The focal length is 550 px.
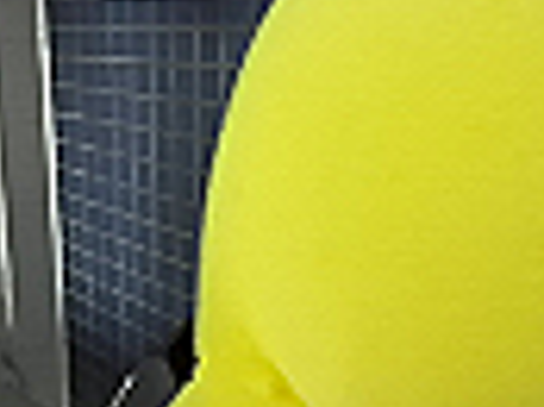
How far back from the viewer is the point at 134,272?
99.4 cm

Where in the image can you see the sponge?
[528,178]

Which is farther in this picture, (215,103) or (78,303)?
(78,303)

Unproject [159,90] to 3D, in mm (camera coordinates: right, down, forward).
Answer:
(-174, -175, 861)

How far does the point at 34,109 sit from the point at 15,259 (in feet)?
0.976

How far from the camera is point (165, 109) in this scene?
0.859 m

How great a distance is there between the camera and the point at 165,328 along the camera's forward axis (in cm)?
96.1

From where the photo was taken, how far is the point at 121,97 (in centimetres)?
93.1

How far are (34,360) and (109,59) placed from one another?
663 millimetres

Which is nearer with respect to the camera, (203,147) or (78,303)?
(203,147)

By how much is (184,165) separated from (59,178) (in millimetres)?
388

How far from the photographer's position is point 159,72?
854mm

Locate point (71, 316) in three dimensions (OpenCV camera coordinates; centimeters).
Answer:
(-42.2, 23.9, 118.2)

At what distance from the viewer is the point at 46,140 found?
43.36 inches

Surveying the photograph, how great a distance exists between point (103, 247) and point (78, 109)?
0.258m

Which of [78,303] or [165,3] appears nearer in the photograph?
[165,3]

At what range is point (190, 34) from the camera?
0.794 m

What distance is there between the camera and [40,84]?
3.514 feet
